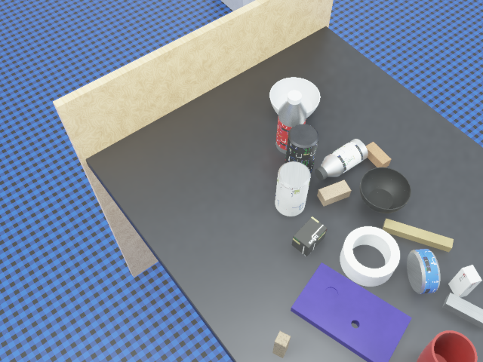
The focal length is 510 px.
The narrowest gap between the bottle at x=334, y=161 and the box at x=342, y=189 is 17 millimetres.
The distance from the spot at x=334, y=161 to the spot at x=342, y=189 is 64 millimetres.
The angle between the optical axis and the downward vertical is 33 deg.
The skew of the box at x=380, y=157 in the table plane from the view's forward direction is 34 deg.
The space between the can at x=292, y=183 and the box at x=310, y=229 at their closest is 35 millimetres.
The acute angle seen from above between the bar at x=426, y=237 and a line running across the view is 21 deg.
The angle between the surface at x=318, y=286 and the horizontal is 0 deg.
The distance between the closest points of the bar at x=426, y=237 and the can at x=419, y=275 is 44 millimetres.
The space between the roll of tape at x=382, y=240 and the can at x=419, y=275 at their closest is 19 millimetres.
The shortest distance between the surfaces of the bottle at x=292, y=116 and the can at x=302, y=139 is 7 millimetres.
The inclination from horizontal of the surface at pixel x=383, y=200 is 0 deg.
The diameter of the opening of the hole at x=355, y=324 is 16 millimetres.
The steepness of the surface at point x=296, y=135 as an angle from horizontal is 0 deg.
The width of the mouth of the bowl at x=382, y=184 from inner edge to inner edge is 105 millimetres.
